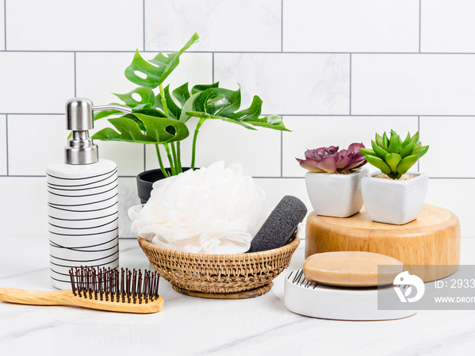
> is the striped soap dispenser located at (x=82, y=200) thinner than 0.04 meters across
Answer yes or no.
no
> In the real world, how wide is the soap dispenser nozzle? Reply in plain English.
For the soap dispenser nozzle, the width is 0.068 meters.
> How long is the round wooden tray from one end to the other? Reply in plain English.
Taking its longest dimension, the round wooden tray measures about 0.166 meters.
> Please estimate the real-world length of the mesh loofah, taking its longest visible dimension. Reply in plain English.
From one end to the other, the mesh loofah is roughly 0.139 meters.
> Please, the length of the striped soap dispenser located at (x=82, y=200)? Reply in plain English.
In the real world, the longest dimension of the striped soap dispenser located at (x=82, y=200) is about 0.200 meters.
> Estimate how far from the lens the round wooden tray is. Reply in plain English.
The round wooden tray has a depth from the camera of 0.939 meters.
